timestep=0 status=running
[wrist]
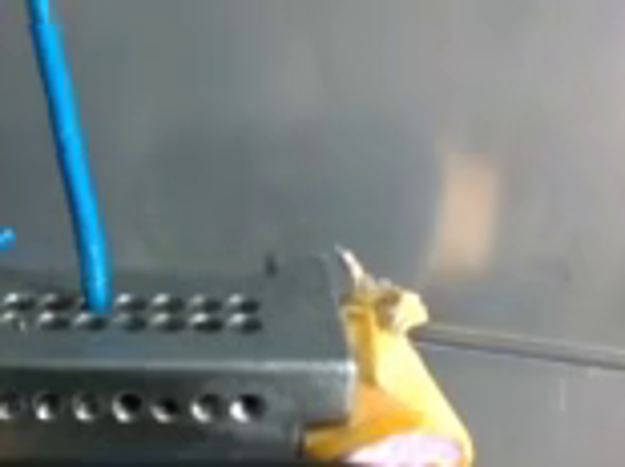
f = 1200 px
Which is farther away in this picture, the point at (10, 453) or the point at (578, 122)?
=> My answer is the point at (578, 122).
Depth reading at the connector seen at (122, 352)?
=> Approximately 11.5 cm.
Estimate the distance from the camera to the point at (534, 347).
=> The depth is 22.0 cm.
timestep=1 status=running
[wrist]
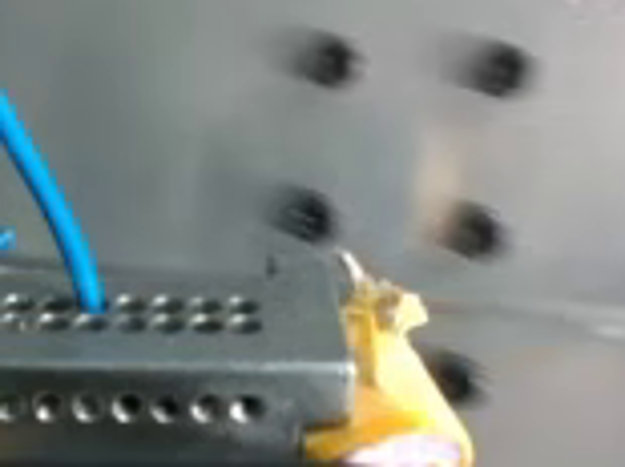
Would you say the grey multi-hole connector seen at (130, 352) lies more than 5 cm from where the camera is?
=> yep
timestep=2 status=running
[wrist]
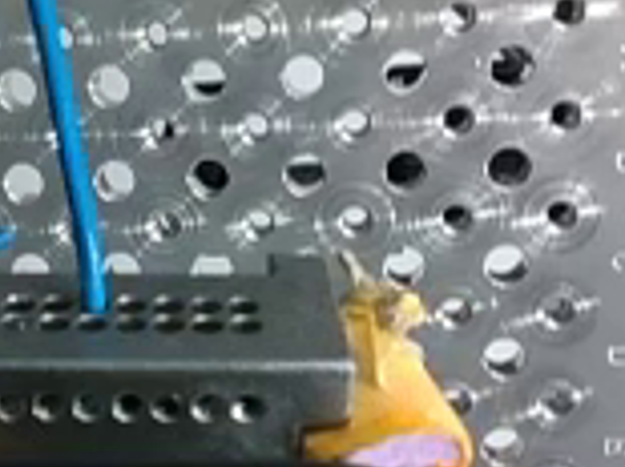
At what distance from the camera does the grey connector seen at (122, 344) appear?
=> Its depth is about 11.9 cm.
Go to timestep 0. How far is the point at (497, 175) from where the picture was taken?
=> It's roughly 21.5 cm from the lens.
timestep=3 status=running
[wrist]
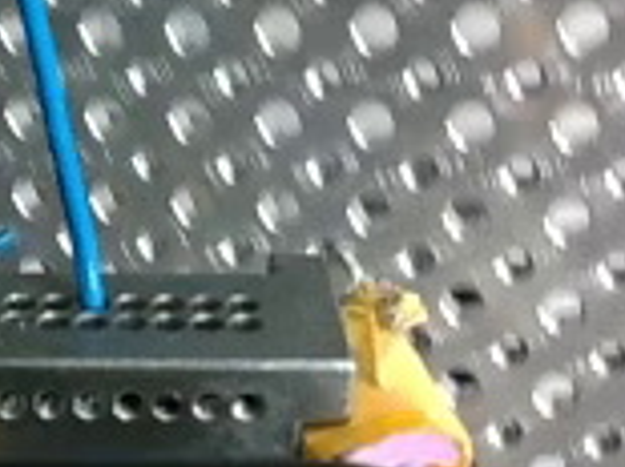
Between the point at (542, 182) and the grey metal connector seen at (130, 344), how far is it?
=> Best guess: 15.8 cm.
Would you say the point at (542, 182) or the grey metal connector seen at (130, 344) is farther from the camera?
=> The point at (542, 182), by depth.
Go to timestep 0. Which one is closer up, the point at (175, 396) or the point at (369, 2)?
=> Pretty sure it's the point at (175, 396).
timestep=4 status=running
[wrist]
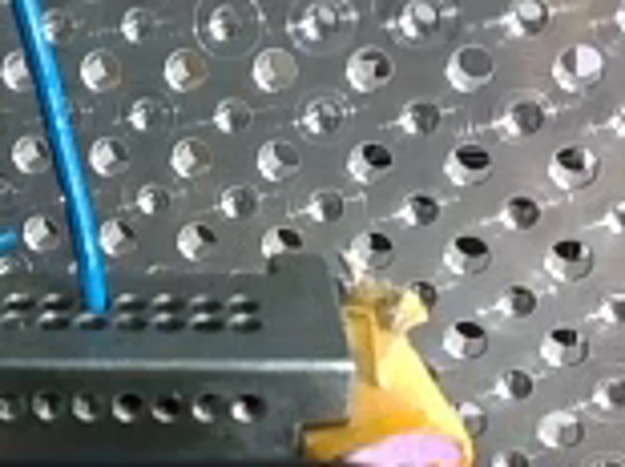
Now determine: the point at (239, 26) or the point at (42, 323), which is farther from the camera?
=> That's the point at (239, 26).
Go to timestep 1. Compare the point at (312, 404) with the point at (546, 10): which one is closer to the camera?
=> The point at (312, 404) is closer.
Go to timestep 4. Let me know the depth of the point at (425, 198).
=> That's 27.0 cm.
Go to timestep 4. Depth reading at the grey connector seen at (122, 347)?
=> The camera is 11.8 cm from the grey connector seen at (122, 347).
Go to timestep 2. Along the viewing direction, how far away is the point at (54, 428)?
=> It's 11.7 cm away.
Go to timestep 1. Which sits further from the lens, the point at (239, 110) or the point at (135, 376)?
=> The point at (239, 110) is further away.
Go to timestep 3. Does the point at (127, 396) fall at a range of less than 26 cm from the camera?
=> yep
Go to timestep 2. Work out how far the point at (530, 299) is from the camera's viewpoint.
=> About 26.3 cm.
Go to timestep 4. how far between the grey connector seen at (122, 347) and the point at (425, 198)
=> Close to 15.8 cm.
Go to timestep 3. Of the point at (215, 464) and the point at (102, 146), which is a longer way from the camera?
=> It's the point at (102, 146).
